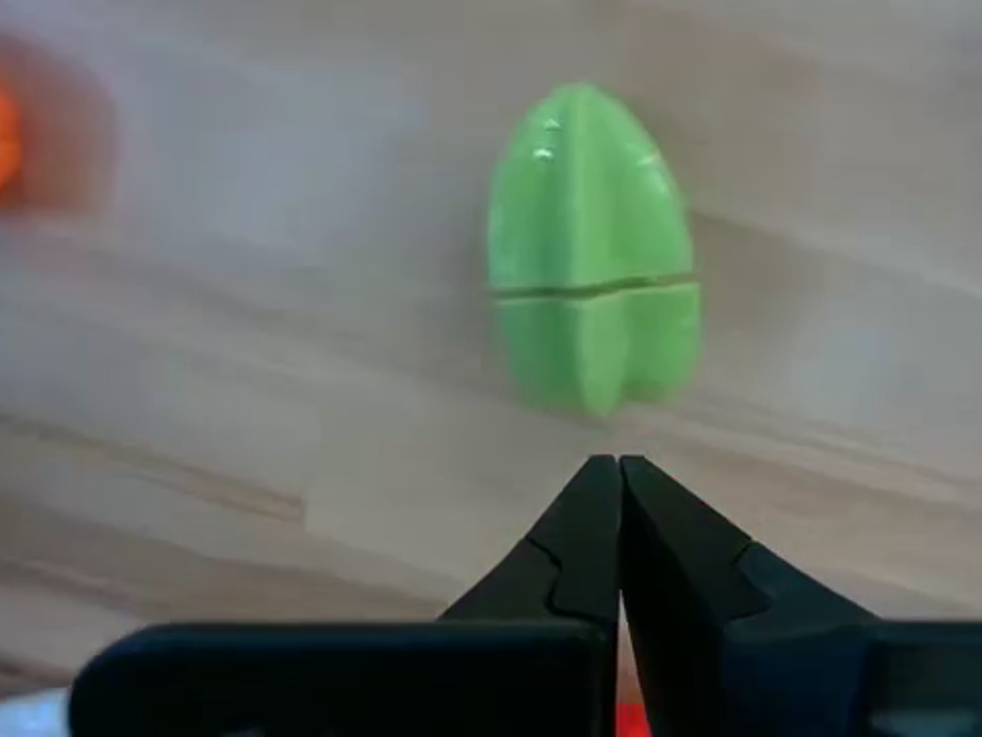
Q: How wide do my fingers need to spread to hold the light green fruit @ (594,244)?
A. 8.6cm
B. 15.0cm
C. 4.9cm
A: C
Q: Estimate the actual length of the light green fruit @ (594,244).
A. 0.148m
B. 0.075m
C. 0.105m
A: B
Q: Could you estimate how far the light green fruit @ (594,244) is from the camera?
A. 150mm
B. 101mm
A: A
